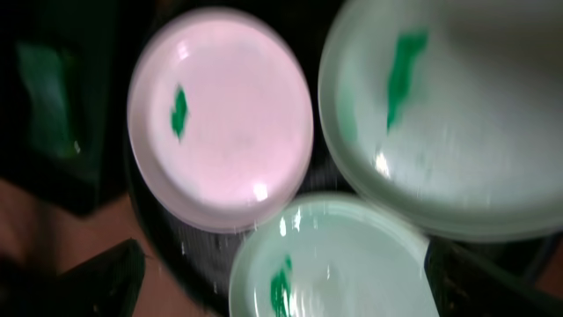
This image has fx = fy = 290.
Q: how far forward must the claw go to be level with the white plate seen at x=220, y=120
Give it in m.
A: 0.18 m from the fingertips.
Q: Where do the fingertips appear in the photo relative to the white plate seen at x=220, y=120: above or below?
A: In the photo, the fingertips are below the white plate seen at x=220, y=120.
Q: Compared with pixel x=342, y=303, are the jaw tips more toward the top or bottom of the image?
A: The jaw tips are nearer the top of the image than pixel x=342, y=303.
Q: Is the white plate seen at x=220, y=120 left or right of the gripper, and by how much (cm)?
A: About 6 cm left.
